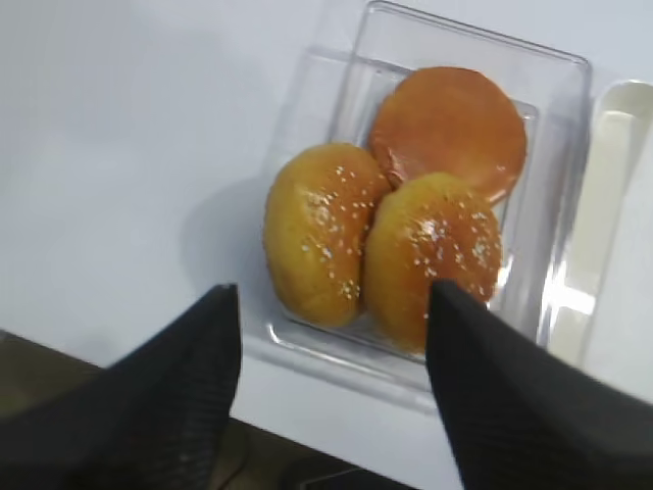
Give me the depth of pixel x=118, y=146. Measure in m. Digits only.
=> 0.317
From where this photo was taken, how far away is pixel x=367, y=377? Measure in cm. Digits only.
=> 28.9
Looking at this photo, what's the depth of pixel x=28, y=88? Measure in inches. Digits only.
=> 12.8
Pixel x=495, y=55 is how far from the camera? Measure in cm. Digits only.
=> 34.2
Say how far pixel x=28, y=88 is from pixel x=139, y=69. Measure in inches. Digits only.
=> 2.8
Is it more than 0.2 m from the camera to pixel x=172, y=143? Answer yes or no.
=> yes
